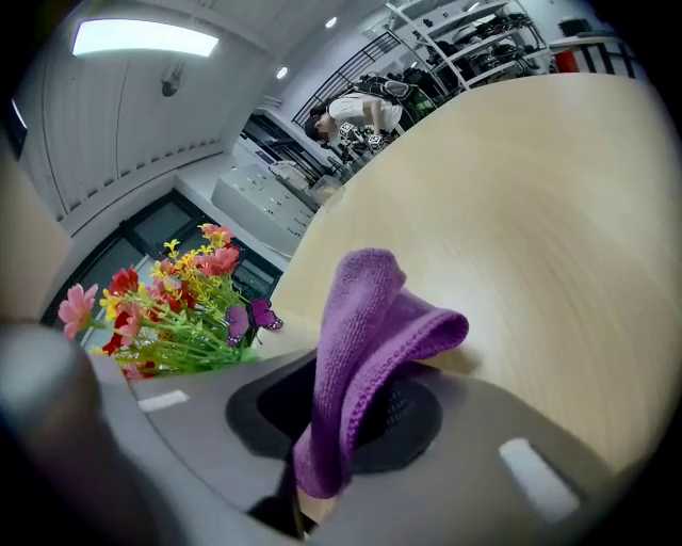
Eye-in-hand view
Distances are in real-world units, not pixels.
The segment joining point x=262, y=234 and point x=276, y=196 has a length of 0.61 m.
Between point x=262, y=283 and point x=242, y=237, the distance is 0.79 m.
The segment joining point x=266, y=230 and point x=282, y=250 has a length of 0.35 m.
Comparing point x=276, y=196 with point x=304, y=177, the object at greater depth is point x=304, y=177.
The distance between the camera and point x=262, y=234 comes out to 2.08 m.
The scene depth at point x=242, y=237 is 2.15 m.
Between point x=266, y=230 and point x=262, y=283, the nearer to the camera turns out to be point x=266, y=230.
